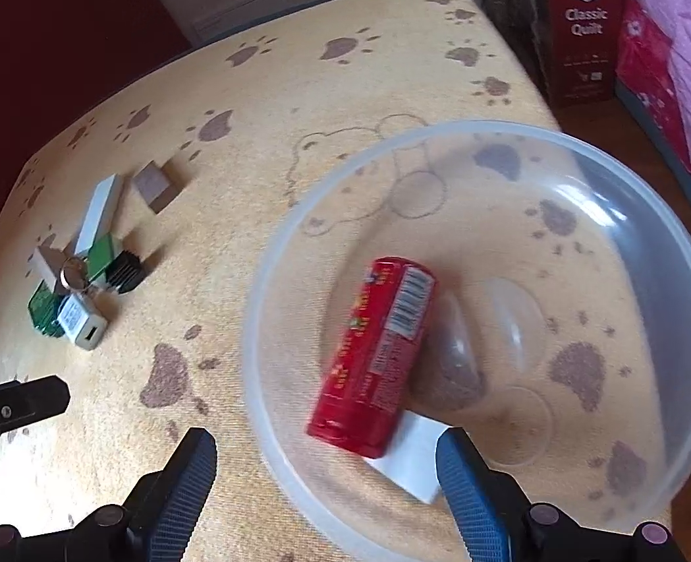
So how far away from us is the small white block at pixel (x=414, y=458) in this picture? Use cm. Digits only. 14.8
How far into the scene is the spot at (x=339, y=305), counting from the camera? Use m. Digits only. 0.221
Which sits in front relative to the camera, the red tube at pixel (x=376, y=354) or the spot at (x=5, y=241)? red tube at pixel (x=376, y=354)
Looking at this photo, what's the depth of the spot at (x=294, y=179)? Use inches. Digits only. 11.0
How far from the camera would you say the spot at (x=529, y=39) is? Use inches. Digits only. 42.8
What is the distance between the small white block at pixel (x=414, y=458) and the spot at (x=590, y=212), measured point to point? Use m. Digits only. 0.167
